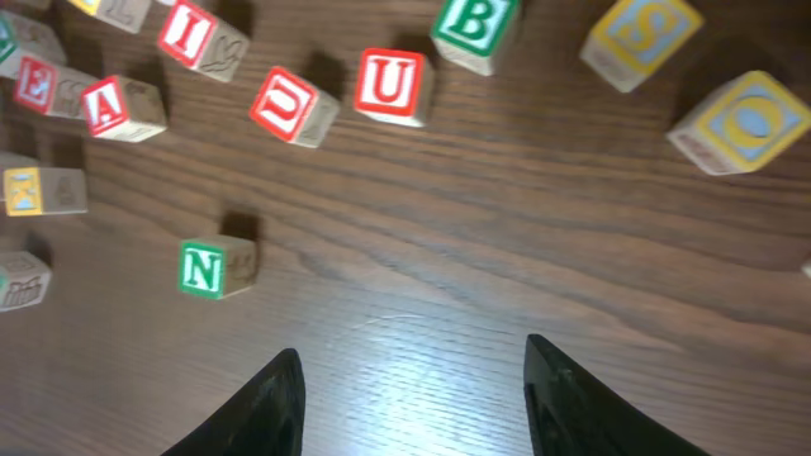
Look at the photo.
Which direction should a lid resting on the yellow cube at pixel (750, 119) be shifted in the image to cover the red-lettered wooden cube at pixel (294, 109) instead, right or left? left
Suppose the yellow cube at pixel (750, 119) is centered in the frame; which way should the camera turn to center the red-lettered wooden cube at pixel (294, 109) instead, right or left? left
